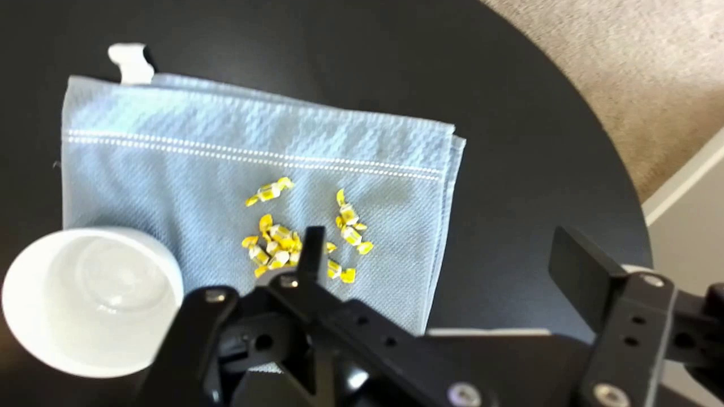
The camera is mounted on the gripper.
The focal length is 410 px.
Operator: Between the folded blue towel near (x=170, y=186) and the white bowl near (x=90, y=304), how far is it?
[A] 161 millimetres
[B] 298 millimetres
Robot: [A]
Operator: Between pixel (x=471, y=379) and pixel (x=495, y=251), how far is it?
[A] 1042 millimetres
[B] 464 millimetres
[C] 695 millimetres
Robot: [B]
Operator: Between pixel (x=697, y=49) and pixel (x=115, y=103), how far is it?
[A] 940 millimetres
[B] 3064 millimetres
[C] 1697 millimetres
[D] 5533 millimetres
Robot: [C]
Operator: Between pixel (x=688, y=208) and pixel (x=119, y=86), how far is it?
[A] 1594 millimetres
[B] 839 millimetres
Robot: [A]
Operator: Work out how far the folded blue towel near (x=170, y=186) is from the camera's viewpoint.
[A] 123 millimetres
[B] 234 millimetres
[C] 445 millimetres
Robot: [C]
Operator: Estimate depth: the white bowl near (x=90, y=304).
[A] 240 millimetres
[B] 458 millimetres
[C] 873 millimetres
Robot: [B]
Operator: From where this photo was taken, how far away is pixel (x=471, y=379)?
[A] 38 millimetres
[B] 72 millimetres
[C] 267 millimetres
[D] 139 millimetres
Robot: [B]
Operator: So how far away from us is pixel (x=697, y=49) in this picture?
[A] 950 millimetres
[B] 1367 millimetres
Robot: [B]
